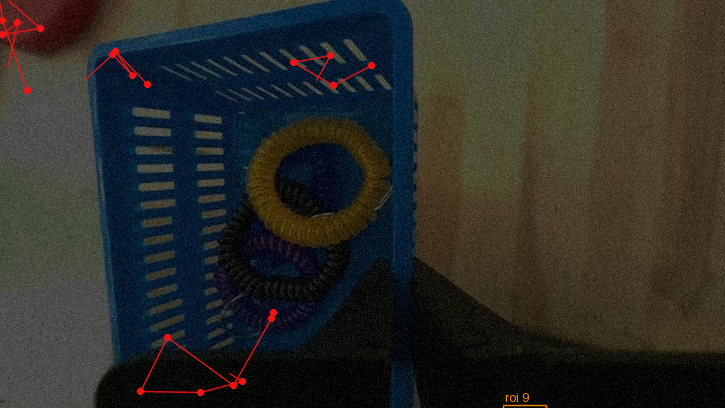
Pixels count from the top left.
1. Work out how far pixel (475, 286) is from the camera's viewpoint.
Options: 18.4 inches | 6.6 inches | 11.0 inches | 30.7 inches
11.0 inches
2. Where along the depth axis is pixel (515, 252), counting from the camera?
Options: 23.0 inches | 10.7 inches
10.7 inches
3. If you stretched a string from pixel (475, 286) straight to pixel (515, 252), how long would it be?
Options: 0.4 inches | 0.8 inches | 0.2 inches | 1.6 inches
1.6 inches
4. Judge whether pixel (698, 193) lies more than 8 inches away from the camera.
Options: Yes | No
Yes
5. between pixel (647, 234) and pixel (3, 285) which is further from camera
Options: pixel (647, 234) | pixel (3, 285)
pixel (3, 285)
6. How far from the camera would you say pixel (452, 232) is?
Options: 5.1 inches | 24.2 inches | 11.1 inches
11.1 inches
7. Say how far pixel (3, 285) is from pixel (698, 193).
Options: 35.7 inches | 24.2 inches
24.2 inches
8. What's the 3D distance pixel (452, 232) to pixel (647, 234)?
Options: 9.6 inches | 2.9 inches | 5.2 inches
5.2 inches
